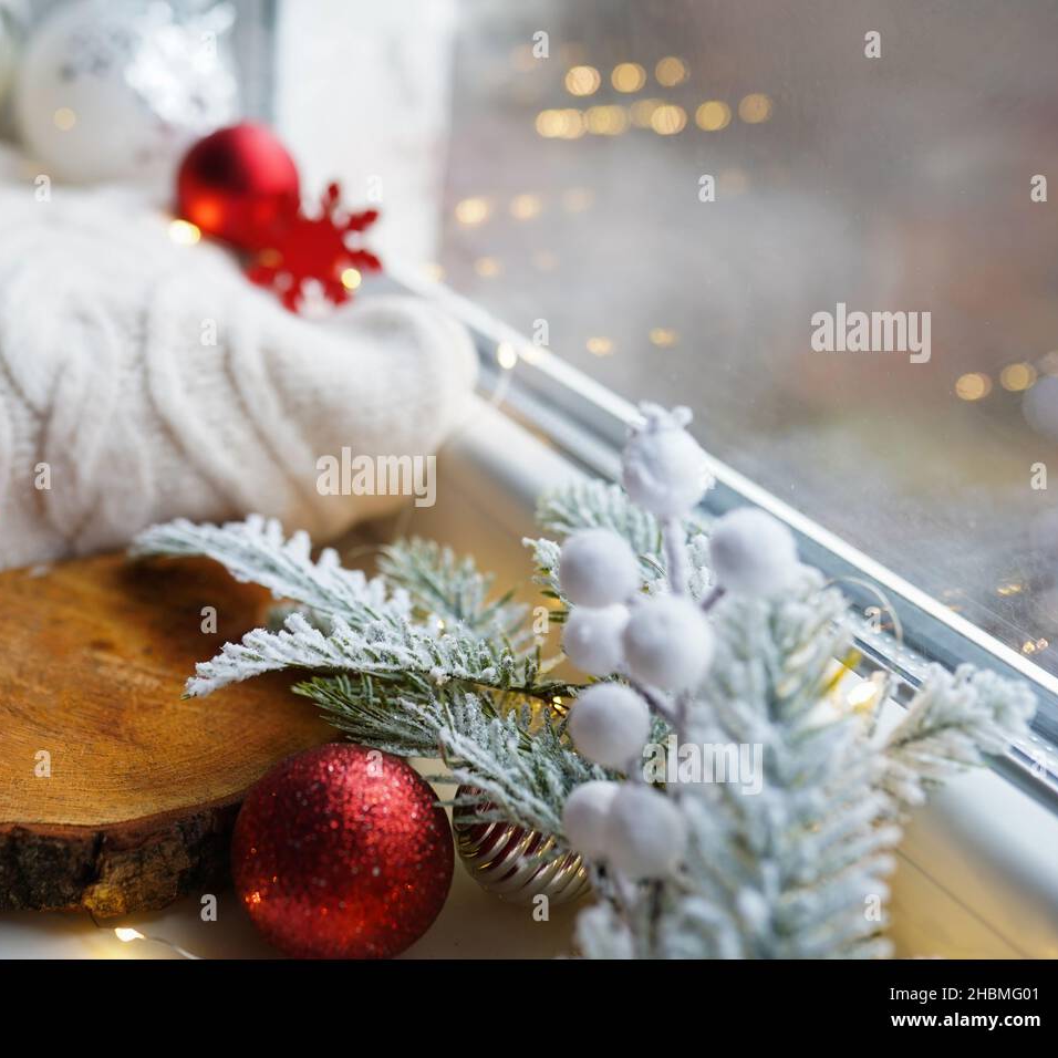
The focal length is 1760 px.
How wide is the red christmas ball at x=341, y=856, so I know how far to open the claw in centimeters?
5.8
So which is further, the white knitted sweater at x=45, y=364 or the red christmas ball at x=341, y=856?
white knitted sweater
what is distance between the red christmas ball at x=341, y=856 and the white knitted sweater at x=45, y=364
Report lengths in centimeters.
21.3
